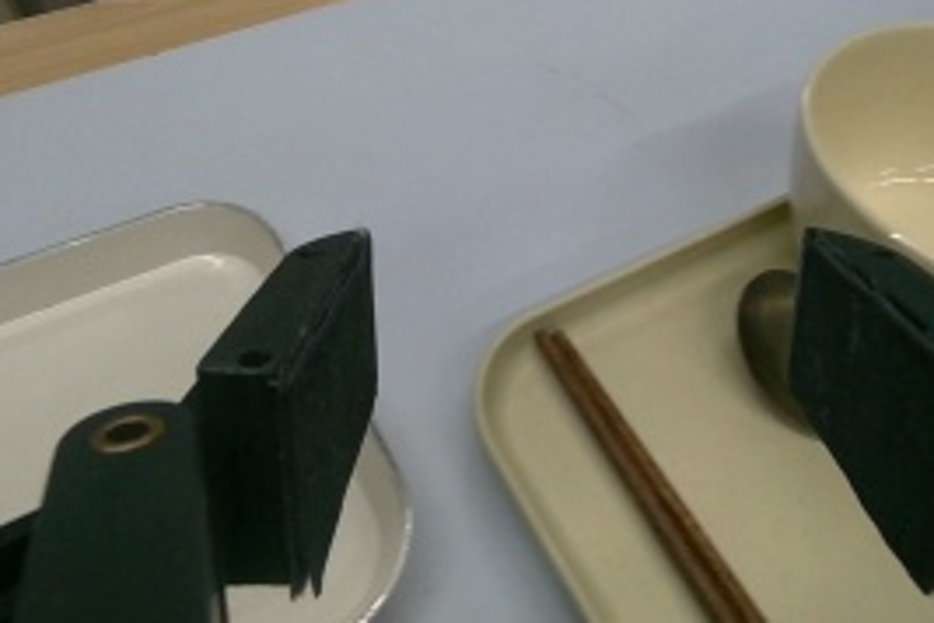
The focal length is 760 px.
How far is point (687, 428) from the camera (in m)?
0.219
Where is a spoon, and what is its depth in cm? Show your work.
Position in the image: (764, 313)
Opposite edges: (765, 274), (775, 407)
Span in pixels = sqrt((775 - 765)^2 + (407 - 274)^2) = 133 px
Real span ≈ 3.9 cm
Distance from the camera = focal length * real span / span in pixels = 760 * 3.9 / 133 = 22.3 cm
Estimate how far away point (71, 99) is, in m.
0.313
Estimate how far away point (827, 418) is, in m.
0.091
